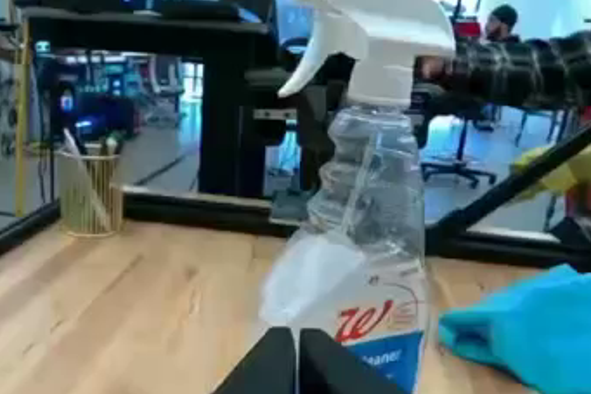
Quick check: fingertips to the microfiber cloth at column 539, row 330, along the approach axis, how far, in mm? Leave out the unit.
297
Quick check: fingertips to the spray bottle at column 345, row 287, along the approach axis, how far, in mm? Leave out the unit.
164
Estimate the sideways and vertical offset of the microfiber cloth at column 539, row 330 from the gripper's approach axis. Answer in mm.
217 to the right, 148 down
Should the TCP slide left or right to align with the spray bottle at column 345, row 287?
right
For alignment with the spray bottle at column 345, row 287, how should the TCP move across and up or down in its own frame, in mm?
38 to the right, 55 down
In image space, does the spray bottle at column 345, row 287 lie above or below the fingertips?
above
